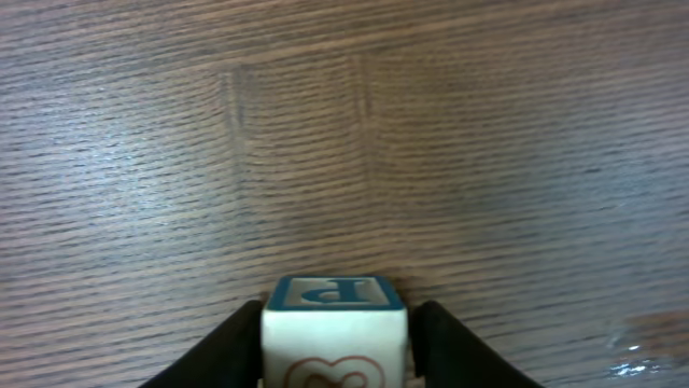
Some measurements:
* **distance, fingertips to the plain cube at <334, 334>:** 2.4 cm.
